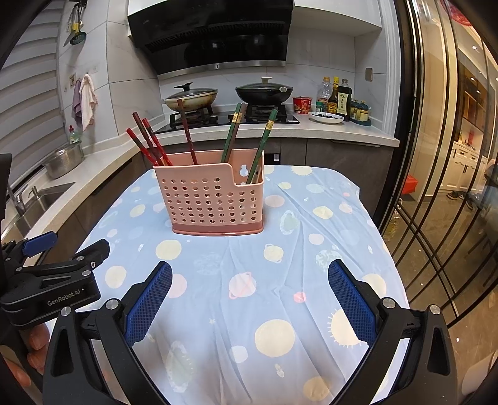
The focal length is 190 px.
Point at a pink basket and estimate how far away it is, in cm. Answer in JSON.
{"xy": [208, 200], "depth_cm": 31.8}
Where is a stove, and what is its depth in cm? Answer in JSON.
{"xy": [201, 118], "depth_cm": 98.8}
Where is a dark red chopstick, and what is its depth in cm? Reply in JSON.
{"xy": [180, 103], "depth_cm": 28.6}
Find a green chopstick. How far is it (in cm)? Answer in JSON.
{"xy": [270, 122], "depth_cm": 29.8}
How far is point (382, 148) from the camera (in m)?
0.782
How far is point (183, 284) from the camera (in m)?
0.274
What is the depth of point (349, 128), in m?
0.819
